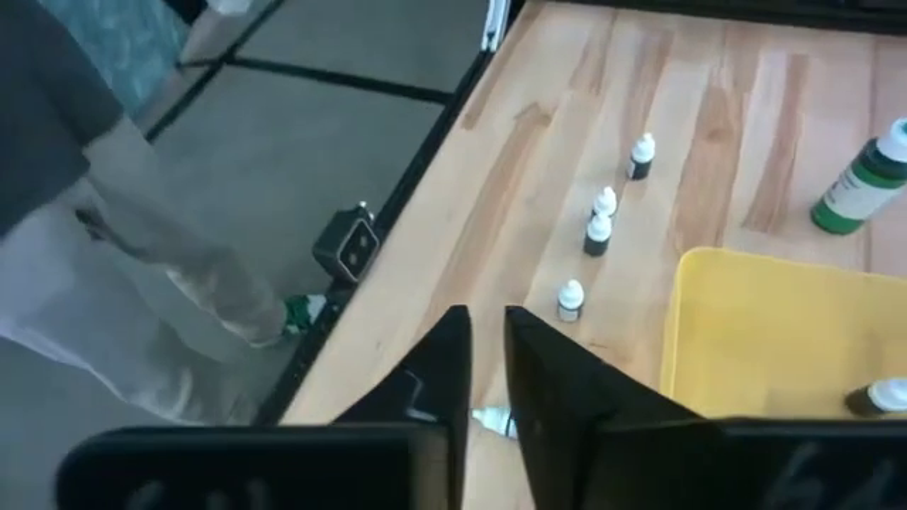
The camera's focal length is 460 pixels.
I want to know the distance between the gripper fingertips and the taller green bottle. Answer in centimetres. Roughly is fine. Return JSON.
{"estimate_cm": 36}
